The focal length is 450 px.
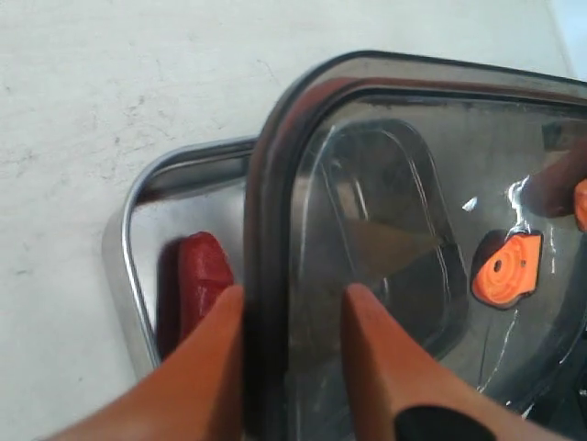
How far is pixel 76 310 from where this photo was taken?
207mm

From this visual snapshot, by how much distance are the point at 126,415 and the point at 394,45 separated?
0.41 m

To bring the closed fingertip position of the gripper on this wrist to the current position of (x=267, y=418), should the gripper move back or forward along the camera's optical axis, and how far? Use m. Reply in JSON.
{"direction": "back", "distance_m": 0.020}

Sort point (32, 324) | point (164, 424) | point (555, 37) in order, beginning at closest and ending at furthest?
point (164, 424) < point (32, 324) < point (555, 37)

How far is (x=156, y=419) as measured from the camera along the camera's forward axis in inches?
2.46

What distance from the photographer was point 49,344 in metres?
0.20

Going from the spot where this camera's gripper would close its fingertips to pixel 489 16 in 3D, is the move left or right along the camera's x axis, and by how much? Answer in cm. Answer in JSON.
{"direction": "right", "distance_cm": 24.4}

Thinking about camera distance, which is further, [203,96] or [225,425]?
[203,96]

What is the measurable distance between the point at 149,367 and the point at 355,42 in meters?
0.31

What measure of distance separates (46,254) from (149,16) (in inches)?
5.67

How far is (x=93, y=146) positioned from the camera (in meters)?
0.23

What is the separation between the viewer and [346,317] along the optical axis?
4.22 inches

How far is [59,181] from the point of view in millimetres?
212

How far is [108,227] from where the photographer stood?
22.3cm

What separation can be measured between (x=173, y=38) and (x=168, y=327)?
0.17 meters

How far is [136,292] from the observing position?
0.16 m

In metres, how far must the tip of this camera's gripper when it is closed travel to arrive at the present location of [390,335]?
0.04

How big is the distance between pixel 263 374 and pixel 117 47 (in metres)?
0.21

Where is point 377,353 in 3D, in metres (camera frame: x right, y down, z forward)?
(0.016, 0.028, 0.083)

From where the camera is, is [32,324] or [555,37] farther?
[555,37]

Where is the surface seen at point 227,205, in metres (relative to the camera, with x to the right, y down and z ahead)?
(-0.038, 0.003, 0.266)

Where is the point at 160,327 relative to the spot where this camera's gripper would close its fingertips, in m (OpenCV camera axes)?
(-0.068, 0.032, 0.108)

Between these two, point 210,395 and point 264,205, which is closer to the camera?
point 210,395

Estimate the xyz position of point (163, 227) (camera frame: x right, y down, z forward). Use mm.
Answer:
(-68, 14, 238)

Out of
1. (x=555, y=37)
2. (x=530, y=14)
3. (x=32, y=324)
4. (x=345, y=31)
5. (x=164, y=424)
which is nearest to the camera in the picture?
(x=164, y=424)

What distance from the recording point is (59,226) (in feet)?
0.68
